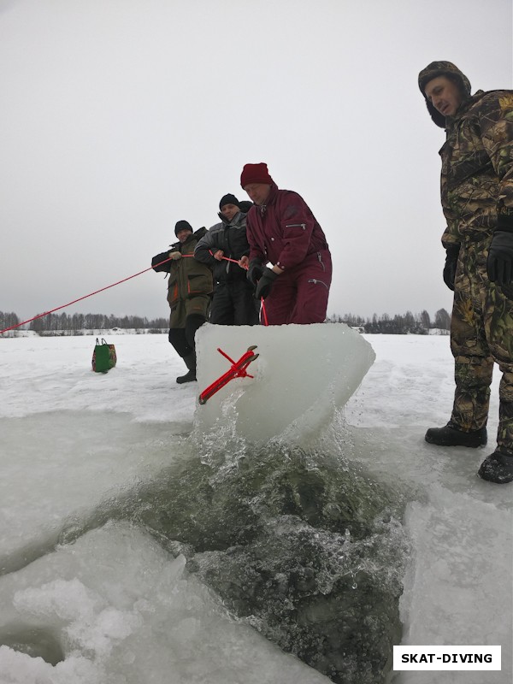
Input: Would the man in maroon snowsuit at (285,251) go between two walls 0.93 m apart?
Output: yep
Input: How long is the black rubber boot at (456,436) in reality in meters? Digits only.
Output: 0.28
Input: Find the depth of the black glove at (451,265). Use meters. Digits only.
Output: 2.27
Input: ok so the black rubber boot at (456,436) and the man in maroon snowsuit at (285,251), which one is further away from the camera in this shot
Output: man in maroon snowsuit
